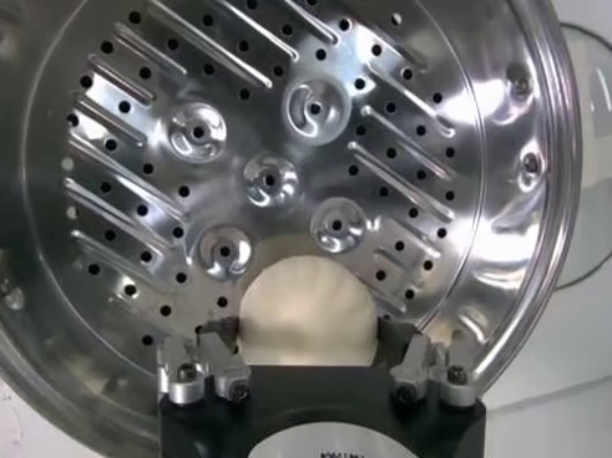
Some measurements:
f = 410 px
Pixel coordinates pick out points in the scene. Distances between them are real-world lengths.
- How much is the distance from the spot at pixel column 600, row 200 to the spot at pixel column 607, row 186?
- Approx. 1.9cm.
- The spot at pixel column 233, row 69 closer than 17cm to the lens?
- No.
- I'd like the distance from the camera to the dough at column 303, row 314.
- Approx. 21.9cm.
